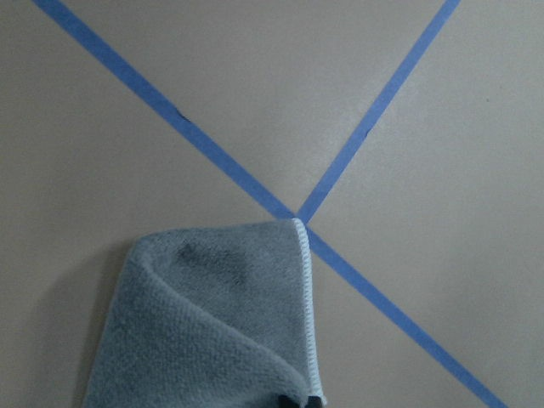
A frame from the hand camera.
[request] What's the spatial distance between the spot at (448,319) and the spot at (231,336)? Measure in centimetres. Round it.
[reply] approx 19 cm
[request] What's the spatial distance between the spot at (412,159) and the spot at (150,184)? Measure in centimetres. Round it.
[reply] approx 19 cm
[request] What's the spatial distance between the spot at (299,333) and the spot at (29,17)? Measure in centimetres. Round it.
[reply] approx 22 cm
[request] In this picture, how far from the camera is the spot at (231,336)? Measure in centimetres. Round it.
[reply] The camera is 18 cm from the spot at (231,336).
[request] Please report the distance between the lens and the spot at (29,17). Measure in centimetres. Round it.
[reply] 20 cm.
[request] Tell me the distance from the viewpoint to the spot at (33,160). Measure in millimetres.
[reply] Around 201 mm.
